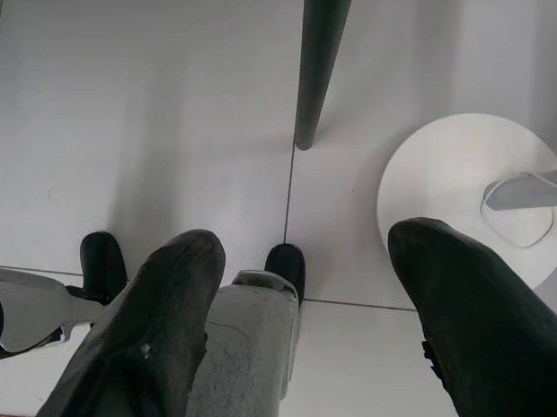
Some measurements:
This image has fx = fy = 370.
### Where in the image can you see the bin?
This photo doesn't show any bin.

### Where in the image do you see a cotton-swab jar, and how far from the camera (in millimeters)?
I don't see the cotton-swab jar anywhere in the frame.

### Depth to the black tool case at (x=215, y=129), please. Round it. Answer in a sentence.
I can't see the black tool case here.

